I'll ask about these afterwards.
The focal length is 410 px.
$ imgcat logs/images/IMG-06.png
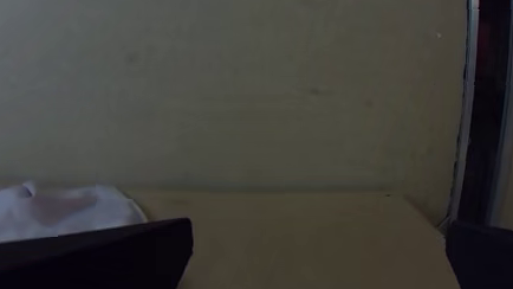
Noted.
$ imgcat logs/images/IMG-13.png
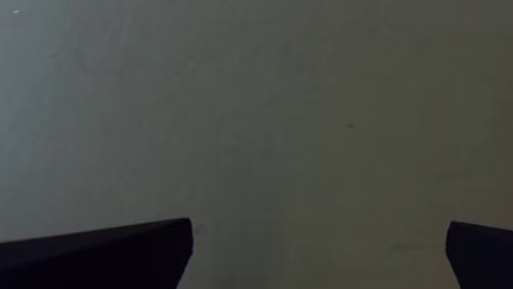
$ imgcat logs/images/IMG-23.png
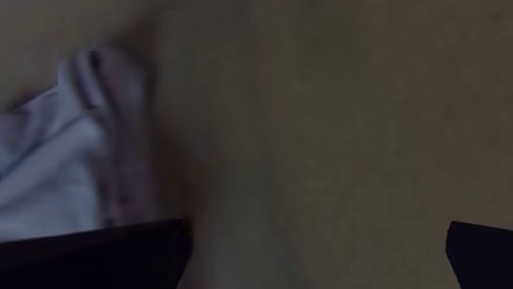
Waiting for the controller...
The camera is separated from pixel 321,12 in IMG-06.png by 534 mm.
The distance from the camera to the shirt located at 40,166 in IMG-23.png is 308 mm.
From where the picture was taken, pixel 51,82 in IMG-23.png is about 338 mm away.
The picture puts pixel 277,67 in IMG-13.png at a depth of 448 mm.
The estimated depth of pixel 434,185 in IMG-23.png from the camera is 236 mm.
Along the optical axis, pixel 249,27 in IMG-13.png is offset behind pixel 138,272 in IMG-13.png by 358 mm.
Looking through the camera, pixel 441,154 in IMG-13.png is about 449 mm away.
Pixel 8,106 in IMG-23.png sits 355 mm from the camera.
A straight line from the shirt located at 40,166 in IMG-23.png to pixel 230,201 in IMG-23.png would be 169 mm long.
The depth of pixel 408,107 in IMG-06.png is 567 mm.
